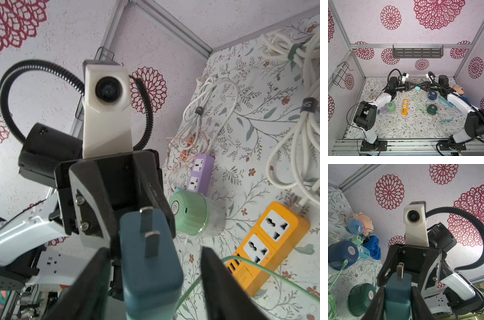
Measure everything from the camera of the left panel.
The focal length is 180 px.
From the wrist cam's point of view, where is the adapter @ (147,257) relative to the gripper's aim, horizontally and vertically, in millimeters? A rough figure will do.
The offset is 4 mm left and 14 mm up.
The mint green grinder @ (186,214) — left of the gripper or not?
nope
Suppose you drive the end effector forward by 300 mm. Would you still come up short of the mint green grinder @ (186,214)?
nope
